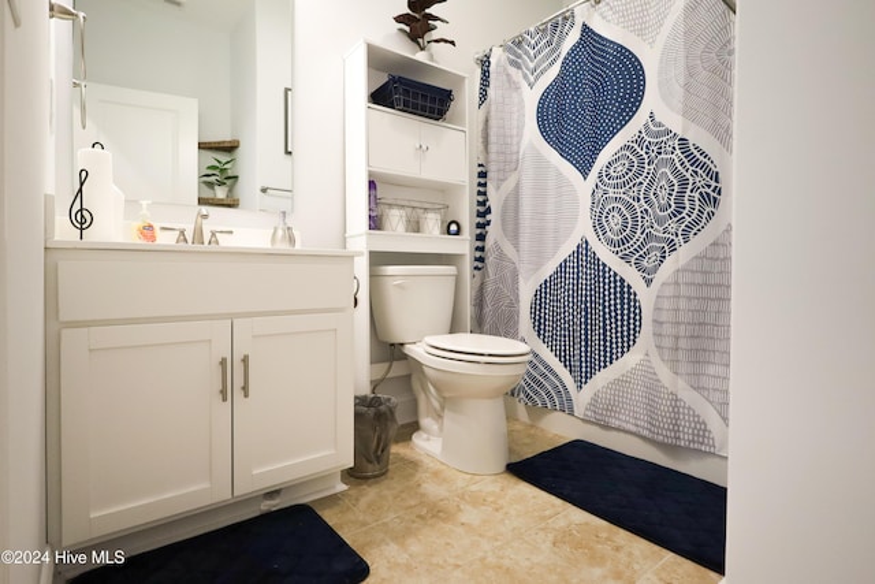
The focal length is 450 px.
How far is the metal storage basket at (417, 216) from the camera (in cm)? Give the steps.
Endpoints: (378, 213), (445, 218)
Actual span ≈ 31.9 cm
Apparent span = √((445 − 378)² + (218 − 213)²) = 67 px
Distance from the camera = focal length × actual span / apparent span = 450 × 31.9 / 67 = 214.3 cm
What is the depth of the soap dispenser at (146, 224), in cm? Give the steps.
Endpoints: (146, 200), (146, 243)
Actual span ≈ 13.9 cm
Apparent span = 243 − 200 = 43 px
Distance from the camera = focal length × actual span / apparent span = 450 × 13.9 / 43 = 145.5 cm
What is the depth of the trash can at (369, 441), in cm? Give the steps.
Endpoints: (377, 394), (371, 478)
Actual span ≈ 30.7 cm
Apparent span = √((377 − 371)² + (478 − 394)²) = 84 px
Distance from the camera = focal length × actual span / apparent span = 450 × 30.7 / 84 = 164.5 cm
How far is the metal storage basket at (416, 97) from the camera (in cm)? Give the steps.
Endpoints: (376, 88), (450, 107)
Actual span ≈ 34.3 cm
Apparent span = √((450 − 376)² + (107 − 88)²) = 76 px
Distance from the camera = focal length × actual span / apparent span = 450 × 34.3 / 76 = 203.1 cm
